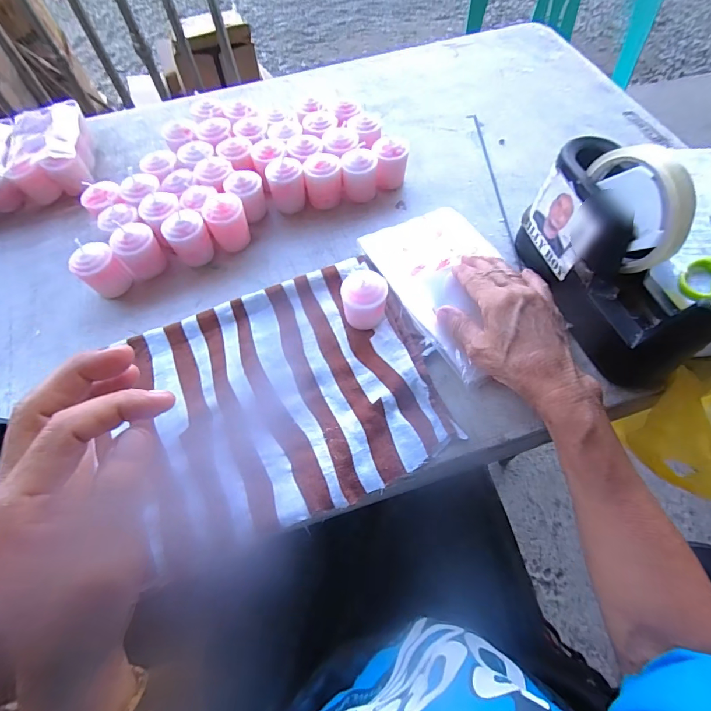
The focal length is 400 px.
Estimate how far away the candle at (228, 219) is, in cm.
39.8
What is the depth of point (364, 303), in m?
0.327
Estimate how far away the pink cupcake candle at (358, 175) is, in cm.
42.7
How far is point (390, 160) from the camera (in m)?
0.419
